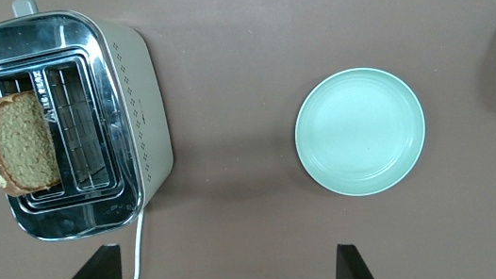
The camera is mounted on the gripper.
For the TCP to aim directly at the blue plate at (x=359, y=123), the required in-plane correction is 176 millimetres to the right and 12 millimetres up.
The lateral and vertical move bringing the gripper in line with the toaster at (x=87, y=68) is 164 millimetres to the left and 91 millimetres up.
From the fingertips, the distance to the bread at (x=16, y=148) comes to 311 millimetres.
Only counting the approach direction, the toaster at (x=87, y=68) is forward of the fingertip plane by 226 millimetres.
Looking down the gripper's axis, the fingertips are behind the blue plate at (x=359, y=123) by 408 millimetres.
